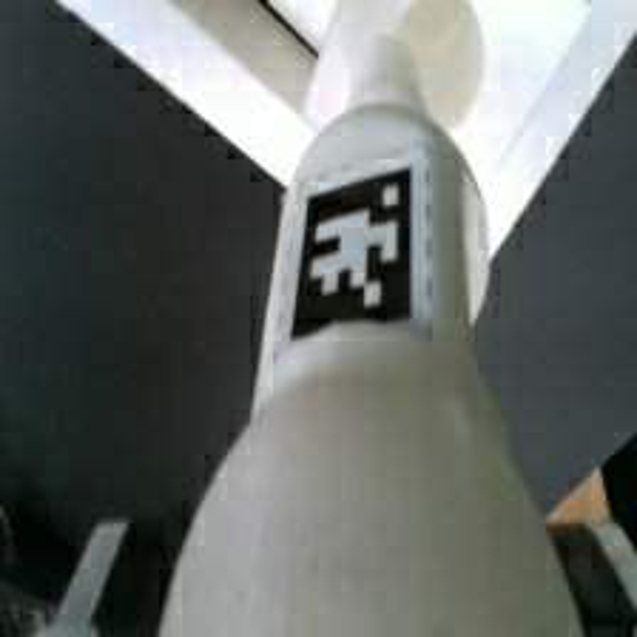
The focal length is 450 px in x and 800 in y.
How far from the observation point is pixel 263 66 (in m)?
0.17

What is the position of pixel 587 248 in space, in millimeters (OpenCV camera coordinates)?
(131, -18, 224)

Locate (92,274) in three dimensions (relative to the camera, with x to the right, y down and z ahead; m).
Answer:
(-0.134, -0.013, 0.262)

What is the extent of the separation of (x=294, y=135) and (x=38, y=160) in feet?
0.48

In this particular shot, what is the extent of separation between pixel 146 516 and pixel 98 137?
0.21 meters

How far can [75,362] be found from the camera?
297 millimetres

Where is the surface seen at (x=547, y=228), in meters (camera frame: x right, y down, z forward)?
(0.110, -0.023, 0.221)

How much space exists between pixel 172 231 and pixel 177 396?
0.08 meters

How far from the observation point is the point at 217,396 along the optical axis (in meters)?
0.30

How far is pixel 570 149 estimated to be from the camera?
20.2 centimetres

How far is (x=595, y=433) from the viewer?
0.921 ft

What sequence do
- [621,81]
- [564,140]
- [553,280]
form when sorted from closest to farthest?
[564,140] → [621,81] → [553,280]

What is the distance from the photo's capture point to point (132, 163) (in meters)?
0.23

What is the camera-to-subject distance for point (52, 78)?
0.21 meters

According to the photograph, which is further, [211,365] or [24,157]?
[211,365]

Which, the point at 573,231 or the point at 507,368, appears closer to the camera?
the point at 573,231

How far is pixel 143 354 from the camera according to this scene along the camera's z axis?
0.943ft

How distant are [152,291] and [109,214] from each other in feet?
0.11

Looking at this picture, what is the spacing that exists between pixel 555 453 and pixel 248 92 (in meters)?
0.24

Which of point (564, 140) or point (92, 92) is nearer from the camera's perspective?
point (564, 140)

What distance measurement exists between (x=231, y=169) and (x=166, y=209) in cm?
4.1

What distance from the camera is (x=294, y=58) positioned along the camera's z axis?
185mm

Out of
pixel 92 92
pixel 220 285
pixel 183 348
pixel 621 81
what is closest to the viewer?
pixel 621 81
